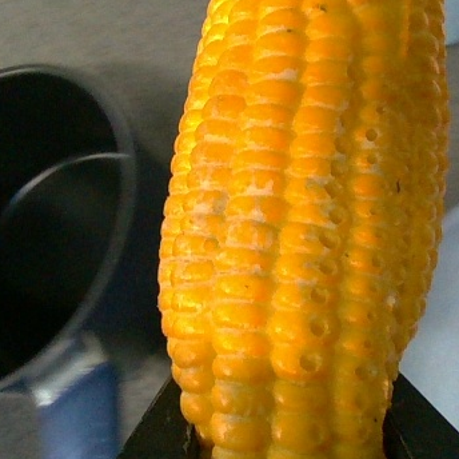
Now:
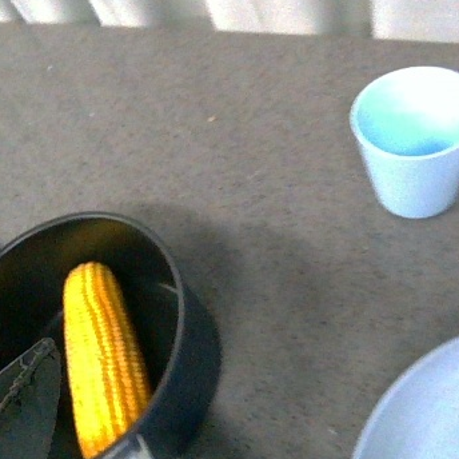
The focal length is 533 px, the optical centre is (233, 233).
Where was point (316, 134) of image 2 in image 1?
out of view
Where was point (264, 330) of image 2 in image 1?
hidden
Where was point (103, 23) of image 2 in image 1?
out of view
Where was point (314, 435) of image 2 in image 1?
hidden
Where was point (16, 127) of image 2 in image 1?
out of view
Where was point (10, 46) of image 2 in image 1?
out of view
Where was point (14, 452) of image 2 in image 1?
on the gripper
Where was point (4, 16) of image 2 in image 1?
out of view
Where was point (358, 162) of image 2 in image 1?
out of view
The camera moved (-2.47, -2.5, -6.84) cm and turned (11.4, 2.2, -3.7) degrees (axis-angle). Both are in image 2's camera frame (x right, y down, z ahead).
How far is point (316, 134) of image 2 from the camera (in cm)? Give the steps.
Match in image 1: out of view, so can't triangulate
Depth ≈ 45.3 cm
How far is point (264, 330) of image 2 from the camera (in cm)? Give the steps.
Match in image 1: hidden, so can't triangulate
Depth ≈ 36.6 cm
